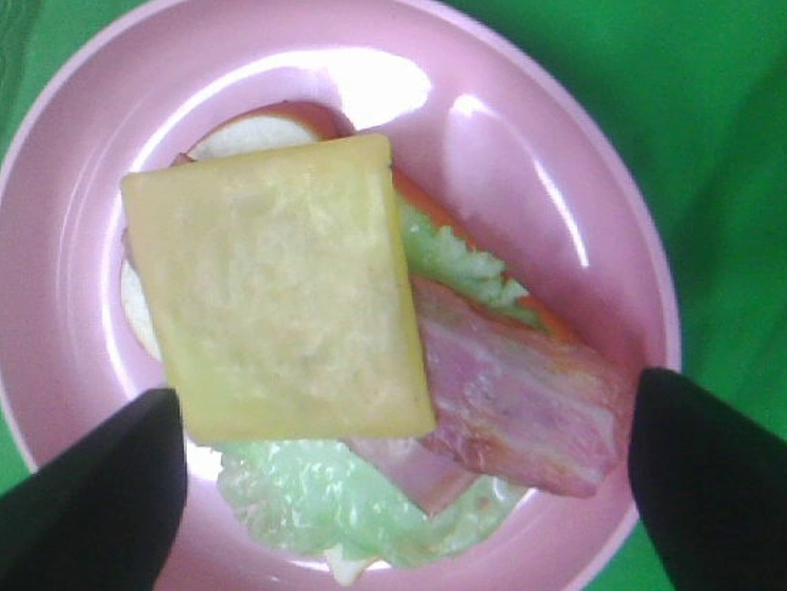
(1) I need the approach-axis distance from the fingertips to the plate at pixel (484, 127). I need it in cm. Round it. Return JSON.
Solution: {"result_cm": 10}
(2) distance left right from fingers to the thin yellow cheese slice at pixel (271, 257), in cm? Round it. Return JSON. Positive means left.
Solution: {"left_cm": 3}
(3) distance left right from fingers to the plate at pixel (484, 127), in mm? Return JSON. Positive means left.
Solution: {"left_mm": -27}
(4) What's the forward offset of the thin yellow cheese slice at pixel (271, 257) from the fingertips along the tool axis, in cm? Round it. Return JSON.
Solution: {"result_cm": 8}
